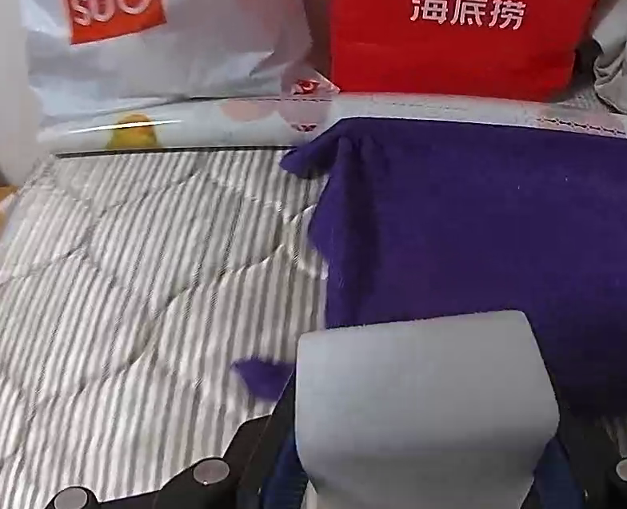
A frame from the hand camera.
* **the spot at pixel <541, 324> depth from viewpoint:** 26.6 cm
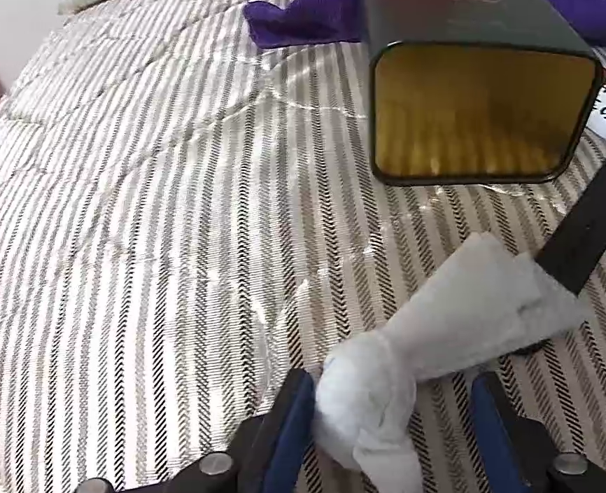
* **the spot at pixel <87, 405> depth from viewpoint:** 13.1 cm
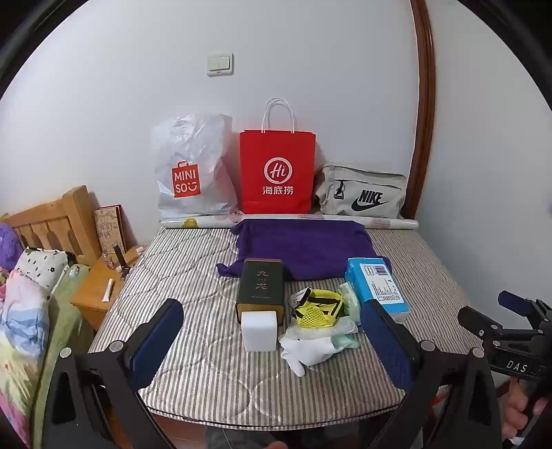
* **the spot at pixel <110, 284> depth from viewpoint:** 59.8 cm
